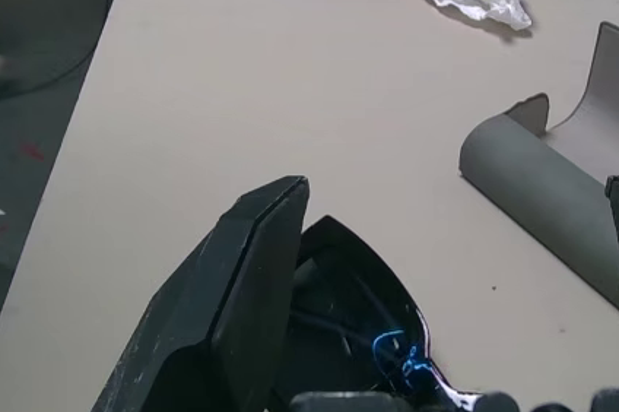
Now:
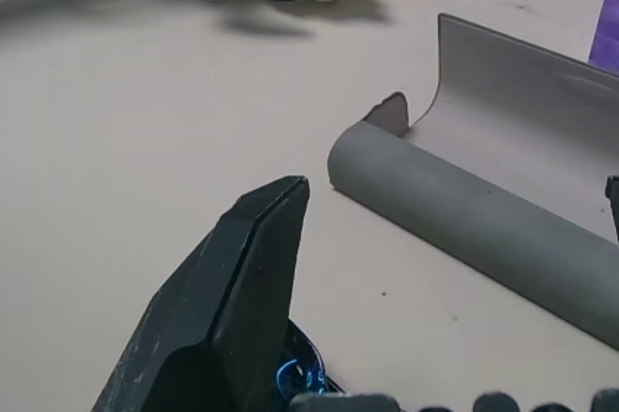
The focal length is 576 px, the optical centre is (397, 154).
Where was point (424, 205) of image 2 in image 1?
[551, 209]
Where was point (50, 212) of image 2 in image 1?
[202, 143]
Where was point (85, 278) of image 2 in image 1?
[222, 207]
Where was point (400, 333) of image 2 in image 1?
[504, 329]
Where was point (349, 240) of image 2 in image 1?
[468, 228]
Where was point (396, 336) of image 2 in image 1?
[499, 331]
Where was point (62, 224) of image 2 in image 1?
[210, 155]
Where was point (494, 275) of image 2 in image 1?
[611, 295]
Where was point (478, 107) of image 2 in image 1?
out of view
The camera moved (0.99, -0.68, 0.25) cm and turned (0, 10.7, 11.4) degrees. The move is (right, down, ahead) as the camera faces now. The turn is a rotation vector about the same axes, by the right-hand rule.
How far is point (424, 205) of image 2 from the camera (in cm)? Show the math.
In image 1: (551, 209)
Lens distortion: small
Corrected for the turn = (551, 209) rotated by (0, -10.7, -11.4) degrees = (448, 187)
Disparity in x = 448 - 424 = 24 px
Pixels from centre = 448 - 397 = 51 px
Depth = (focal length * move right - pixels from centre * move ahead) / disparity = (576 * 0.99 - 51 * 0.25) / 24 = (570.24 - 12.75) / 24 = 557.49 / 24 = 23.2 cm
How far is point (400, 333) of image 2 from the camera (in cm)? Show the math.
In image 1: (504, 329)
Lens distortion: small
Corrected for the turn = (504, 329) rotated by (0, -10.7, -11.4) degrees = (428, 312)
Disparity in x = 428 - 400 = 28 px
Pixels from centre = 428 - 397 = 31 px
Depth = (focal length * move right - pixels from centre * move ahead) / disparity = (576 * 0.99 - 31 * 0.25) / 28 = (570.24 - 7.75) / 28 = 562.49 / 28 = 20.1 cm
